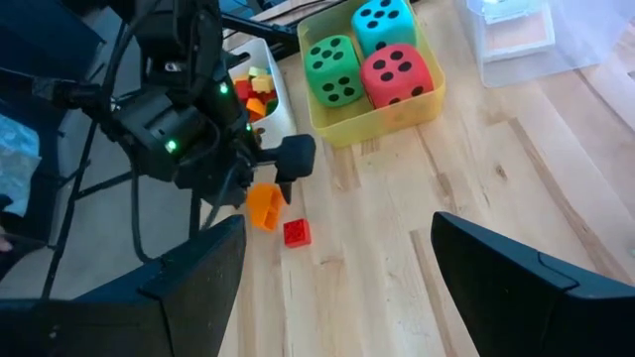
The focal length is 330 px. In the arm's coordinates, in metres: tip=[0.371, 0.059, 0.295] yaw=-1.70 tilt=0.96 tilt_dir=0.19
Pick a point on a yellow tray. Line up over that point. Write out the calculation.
Yellow tray: at (346, 129)
Going straight down, the gripper lands at: (441, 324)
Gap right in the picture ≈ -0.078 m
Gap up in the picture ≈ 0.255 m
Picture right, in the arm's axes = (cos(yaw), sin(yaw)) = (cos(-1.70), sin(-1.70)) = (-0.129, -0.992)
Picture up, in the arm's axes = (-sin(yaw), cos(yaw)) = (0.992, -0.129)
Move = gap right × picture right + gap up × picture up = -0.078 × (-0.129, -0.992) + 0.255 × (0.992, -0.129) = (0.263, 0.044) m
Target = tip + move = (0.371, 0.059) + (0.263, 0.044) = (0.634, 0.103) m
Distance to move = √(0.263² + 0.044²) = 0.267 m
Lined up before moving (within 0.02 m)? 0.267 ≥ 0.02, so no
